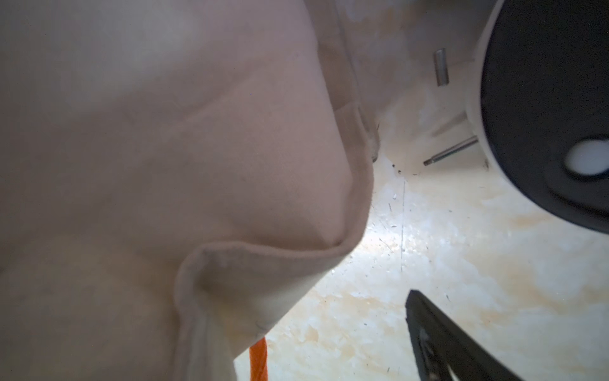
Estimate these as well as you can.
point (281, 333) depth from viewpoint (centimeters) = 23
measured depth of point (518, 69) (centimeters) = 8
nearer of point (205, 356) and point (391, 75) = point (205, 356)
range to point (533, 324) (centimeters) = 15
